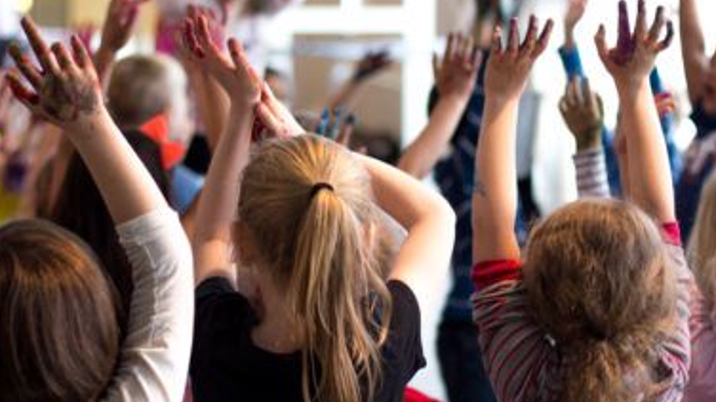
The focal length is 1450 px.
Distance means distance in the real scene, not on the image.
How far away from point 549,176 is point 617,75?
3.44 metres

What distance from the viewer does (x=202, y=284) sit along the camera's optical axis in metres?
1.69

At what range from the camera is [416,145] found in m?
2.36

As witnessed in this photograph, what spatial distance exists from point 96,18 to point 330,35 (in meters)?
4.00

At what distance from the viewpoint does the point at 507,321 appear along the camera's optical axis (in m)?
1.70

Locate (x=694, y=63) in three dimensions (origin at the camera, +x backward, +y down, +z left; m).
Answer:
(-3.06, -0.29, -0.71)

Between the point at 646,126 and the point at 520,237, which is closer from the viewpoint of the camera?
the point at 646,126

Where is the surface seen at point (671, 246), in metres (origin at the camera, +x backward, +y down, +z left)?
(-1.82, 0.06, -0.39)

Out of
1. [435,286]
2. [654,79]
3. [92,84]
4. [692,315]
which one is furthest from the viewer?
[654,79]

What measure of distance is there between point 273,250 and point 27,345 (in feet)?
0.92

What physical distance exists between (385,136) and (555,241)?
439 cm

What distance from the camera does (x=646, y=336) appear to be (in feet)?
5.42

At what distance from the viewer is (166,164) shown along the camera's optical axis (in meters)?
2.36

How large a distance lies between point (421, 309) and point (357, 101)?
221 inches

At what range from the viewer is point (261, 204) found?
157cm

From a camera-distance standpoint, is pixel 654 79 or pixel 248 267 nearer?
pixel 248 267

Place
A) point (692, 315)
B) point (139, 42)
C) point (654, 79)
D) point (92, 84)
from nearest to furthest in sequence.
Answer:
1. point (92, 84)
2. point (692, 315)
3. point (654, 79)
4. point (139, 42)

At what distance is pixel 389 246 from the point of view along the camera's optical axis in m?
1.74

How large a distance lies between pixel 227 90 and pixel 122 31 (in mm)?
585

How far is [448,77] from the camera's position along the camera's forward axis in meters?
2.27

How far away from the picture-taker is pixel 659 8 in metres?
1.87

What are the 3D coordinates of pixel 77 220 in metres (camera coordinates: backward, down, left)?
(-2.12, 0.03, 0.41)

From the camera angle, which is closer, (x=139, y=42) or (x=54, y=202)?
(x=54, y=202)
